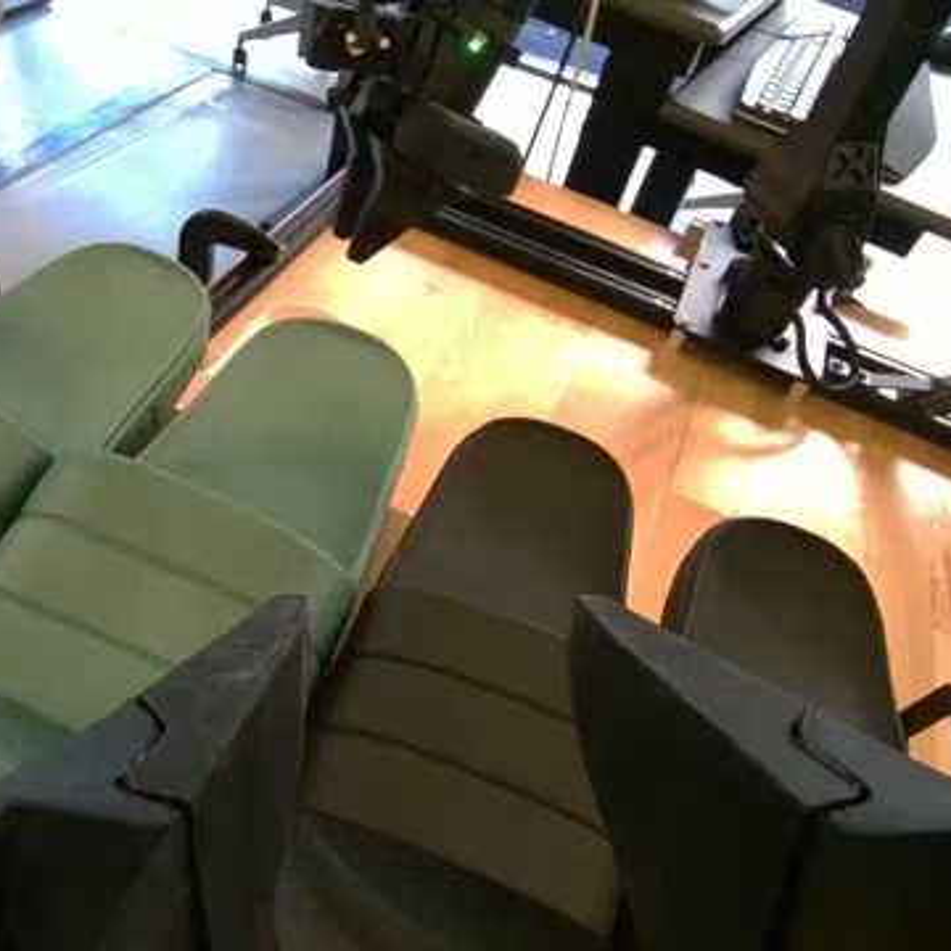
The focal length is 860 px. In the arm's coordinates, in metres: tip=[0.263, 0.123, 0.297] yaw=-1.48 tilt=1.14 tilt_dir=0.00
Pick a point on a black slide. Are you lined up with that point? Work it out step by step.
Black slide: pixel (450, 854)
Where the gripper would land if lowered vertically: (325, 918)
Gap right in the image ≈ 0.027 m
Gap up in the image ≈ 0.013 m
Image right, in the arm's axes = (cos(yaw), sin(yaw)) = (cos(-1.48), sin(-1.48)) = (0.091, -0.996)
Image up, in the arm's axes = (-sin(yaw), cos(yaw)) = (0.996, 0.091)
Move = gap right × image right + gap up × image up = 0.027 × (0.091, -0.996) + 0.013 × (0.996, 0.091) = (0.015, -0.026) m
Target = tip + move = (0.263, 0.123) + (0.015, -0.026) = (0.278, 0.097) m
Length of the move = √(0.015² + (-0.026)²) = 0.030 m
Lined up (within 0.02 m)? 0.030 ≥ 0.02, so no
